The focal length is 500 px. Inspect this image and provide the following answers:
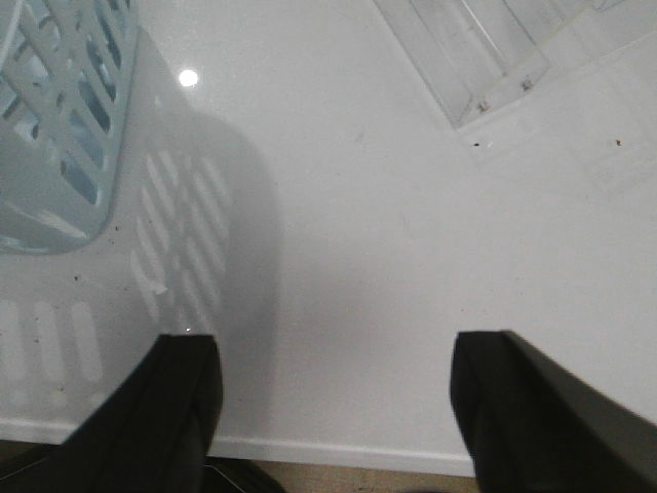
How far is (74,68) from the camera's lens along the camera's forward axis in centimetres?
21.6

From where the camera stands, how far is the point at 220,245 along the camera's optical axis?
28.8 centimetres

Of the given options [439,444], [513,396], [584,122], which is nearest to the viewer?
[513,396]

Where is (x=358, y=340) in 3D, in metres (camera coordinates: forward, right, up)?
(0.279, 0.018, -0.058)

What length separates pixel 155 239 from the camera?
0.29 metres

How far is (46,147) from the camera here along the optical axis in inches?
7.61

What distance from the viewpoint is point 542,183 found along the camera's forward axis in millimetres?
307

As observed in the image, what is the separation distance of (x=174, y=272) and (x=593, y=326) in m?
0.24

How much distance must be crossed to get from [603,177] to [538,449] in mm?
276

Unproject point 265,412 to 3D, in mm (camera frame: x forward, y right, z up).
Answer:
(267, -32, -94)

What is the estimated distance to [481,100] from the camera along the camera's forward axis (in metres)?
0.32

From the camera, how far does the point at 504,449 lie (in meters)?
0.08

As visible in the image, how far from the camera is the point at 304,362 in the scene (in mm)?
275

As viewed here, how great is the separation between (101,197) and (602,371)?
28.5 centimetres

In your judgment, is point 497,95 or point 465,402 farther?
point 497,95

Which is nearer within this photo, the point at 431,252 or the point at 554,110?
the point at 431,252

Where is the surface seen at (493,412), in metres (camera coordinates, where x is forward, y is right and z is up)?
(0.088, 0.029, -0.031)

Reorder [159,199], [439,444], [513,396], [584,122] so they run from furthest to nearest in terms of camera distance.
[584,122] → [159,199] → [439,444] → [513,396]

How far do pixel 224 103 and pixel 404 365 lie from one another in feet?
0.61

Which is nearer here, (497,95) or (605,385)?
(605,385)

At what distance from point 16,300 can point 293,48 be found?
0.22 m

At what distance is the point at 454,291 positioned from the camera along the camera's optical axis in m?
0.29

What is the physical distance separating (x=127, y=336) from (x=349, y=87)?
195 mm
